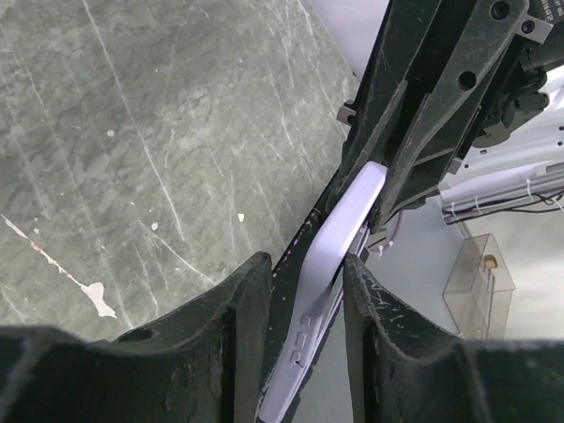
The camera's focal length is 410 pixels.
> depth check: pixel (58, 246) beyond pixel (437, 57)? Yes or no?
yes
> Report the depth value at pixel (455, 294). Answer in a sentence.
The camera is 79.7 cm from pixel (455, 294).
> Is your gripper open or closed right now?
It is partly closed, with a narrow gap between the fingers.
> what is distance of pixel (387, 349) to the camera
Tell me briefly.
Roughly 6.5 cm.
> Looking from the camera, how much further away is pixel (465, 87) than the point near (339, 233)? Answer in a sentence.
Pixel (465, 87) sits 3.6 cm further back.
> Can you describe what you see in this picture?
Two dark fingers reach up from the bottom edge around a long, pale, curved object with a black side, with black mechanical parts above it, a marked grey surface to the left, and a clear box to the right.
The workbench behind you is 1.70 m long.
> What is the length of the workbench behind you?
1.70 m
